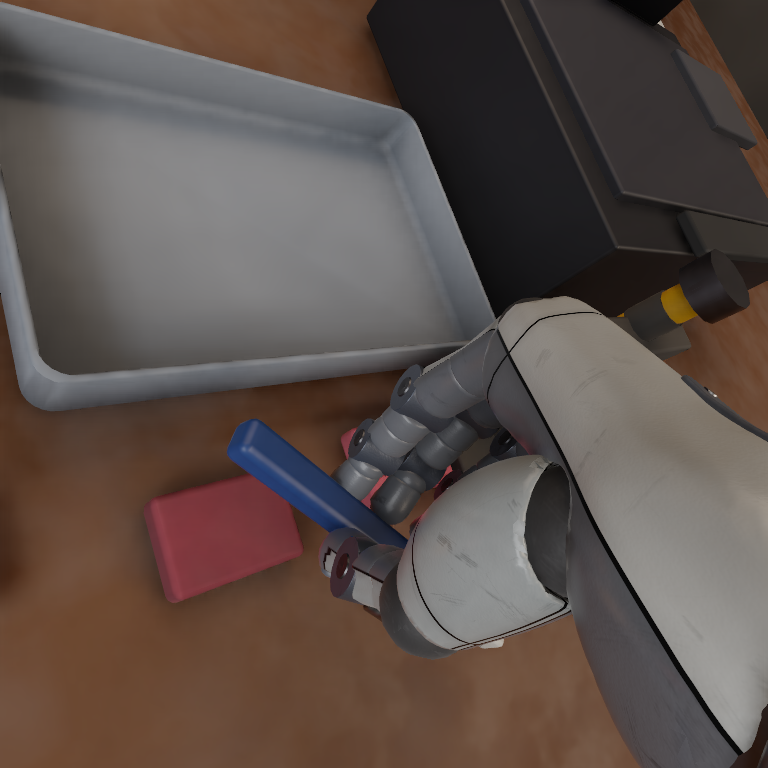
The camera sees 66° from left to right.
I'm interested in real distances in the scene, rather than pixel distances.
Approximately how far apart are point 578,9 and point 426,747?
42.1 centimetres

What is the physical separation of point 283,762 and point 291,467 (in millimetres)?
106

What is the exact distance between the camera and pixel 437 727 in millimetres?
237

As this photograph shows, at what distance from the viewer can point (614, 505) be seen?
0.269 ft

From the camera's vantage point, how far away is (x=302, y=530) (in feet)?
0.772

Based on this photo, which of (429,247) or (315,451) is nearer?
(315,451)

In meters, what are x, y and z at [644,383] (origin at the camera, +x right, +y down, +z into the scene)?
(0.044, 0.000, 0.100)

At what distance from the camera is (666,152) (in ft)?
1.205

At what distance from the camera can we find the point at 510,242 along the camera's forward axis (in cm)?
33.4

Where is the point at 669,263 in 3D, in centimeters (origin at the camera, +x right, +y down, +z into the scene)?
(16.7, -7.1, 34.4)

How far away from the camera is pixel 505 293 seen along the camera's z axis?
0.340m

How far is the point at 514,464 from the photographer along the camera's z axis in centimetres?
10.4

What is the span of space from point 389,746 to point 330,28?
0.404 m

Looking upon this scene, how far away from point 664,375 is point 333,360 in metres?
0.156

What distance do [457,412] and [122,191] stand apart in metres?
0.173

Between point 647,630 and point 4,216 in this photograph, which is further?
point 4,216

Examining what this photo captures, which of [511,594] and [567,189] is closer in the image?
[511,594]

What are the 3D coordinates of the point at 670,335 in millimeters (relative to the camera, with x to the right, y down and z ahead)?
(140, -24, 287)

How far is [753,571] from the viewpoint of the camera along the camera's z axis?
0.067 metres

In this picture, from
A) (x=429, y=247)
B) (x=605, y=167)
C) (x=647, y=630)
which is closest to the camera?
(x=647, y=630)

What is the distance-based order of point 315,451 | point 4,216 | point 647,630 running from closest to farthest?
1. point 647,630
2. point 4,216
3. point 315,451

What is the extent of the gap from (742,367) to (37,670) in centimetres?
61.5

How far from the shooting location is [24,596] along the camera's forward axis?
17.5cm
